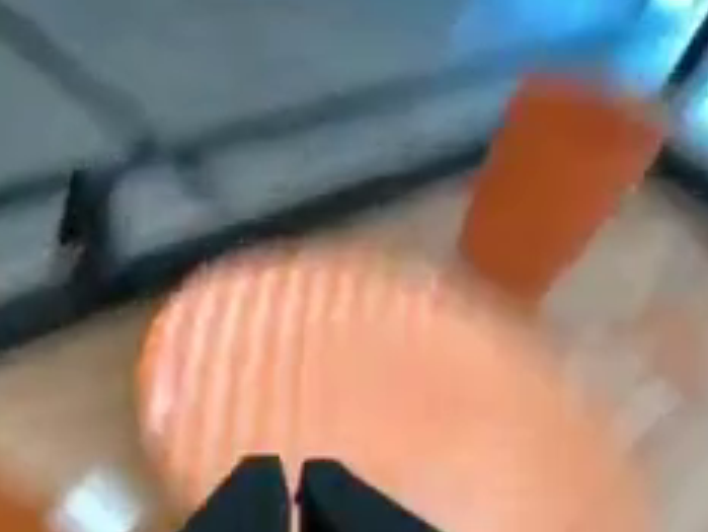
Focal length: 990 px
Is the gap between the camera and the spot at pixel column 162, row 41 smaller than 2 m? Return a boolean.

false

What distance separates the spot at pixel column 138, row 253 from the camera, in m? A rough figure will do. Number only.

0.4

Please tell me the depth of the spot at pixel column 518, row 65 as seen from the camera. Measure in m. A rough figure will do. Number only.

3.3

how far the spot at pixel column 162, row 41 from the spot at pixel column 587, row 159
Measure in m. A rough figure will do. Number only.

2.3

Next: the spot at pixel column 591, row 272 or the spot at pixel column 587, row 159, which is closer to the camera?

spot at pixel column 587, row 159

